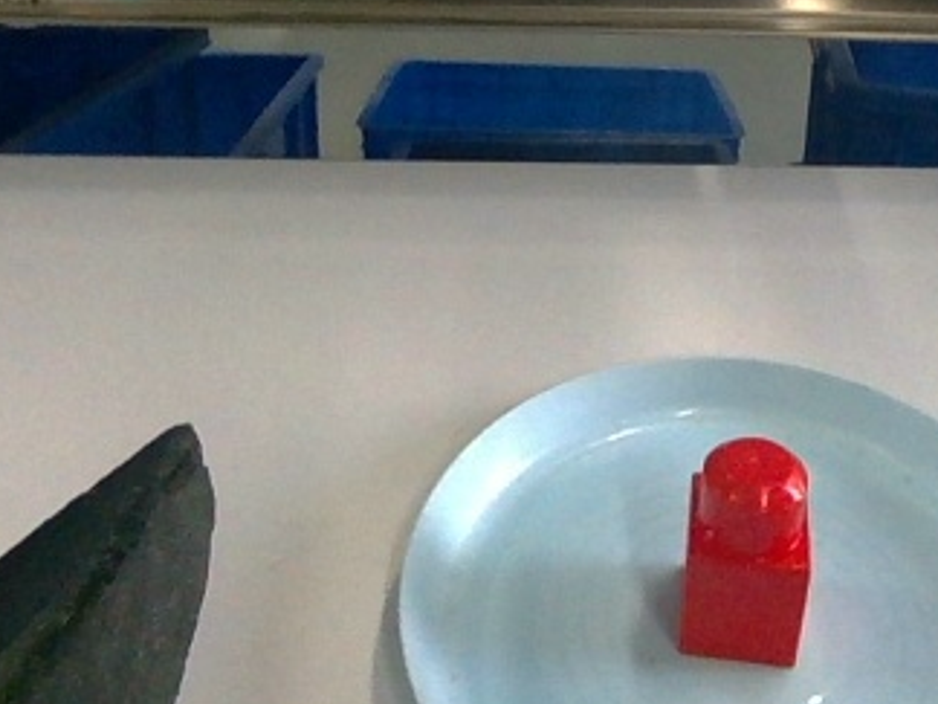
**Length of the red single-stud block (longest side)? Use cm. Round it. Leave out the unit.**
6

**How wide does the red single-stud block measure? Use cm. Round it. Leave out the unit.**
3

